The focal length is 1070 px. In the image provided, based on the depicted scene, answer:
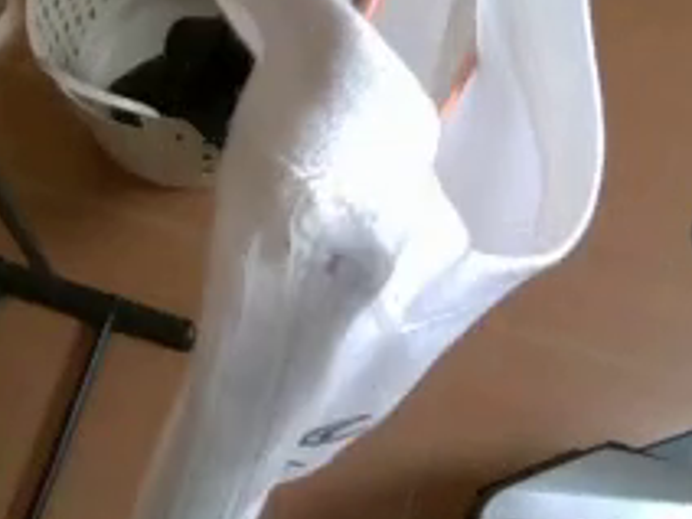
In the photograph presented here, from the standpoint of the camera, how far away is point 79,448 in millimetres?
1381

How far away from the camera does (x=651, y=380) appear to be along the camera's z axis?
1.469 m

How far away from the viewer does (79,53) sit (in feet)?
4.676

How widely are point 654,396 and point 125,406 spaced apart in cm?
70.0

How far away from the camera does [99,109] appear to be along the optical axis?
120.2 centimetres

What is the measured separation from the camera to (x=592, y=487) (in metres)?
1.174

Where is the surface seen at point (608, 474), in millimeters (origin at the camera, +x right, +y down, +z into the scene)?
(278, 231, 1185)

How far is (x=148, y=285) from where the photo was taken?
1.453 m

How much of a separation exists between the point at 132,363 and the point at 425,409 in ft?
1.294

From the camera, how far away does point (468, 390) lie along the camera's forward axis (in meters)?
1.443

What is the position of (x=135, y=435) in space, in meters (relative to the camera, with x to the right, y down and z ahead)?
(-0.279, 0.232, 1.391)

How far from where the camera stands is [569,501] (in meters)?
1.166

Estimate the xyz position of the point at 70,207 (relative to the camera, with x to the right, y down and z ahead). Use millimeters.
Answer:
(-390, -74, 1477)

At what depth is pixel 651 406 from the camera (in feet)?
4.782

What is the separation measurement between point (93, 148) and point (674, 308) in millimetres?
834
